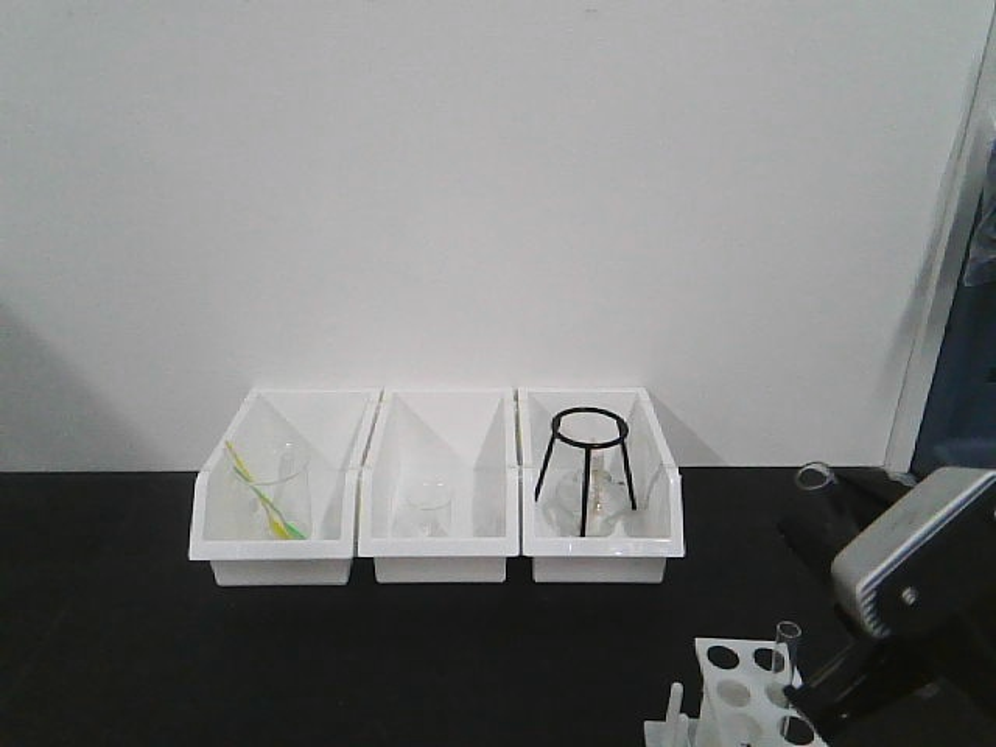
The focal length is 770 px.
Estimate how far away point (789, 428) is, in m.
0.950
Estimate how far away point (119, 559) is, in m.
0.810
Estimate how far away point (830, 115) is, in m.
0.794
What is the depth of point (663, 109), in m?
0.791
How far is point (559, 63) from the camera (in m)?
0.770
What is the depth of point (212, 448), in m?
0.944
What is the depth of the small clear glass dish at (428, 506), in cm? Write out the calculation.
Opposite edges: (406, 506), (450, 506)
Real span ≈ 5.0 cm
Span in the image = 450 − 406 = 44 px
Depth = focal length × real span / span in the image = 770 × 5.0 / 44 = 87.5 cm
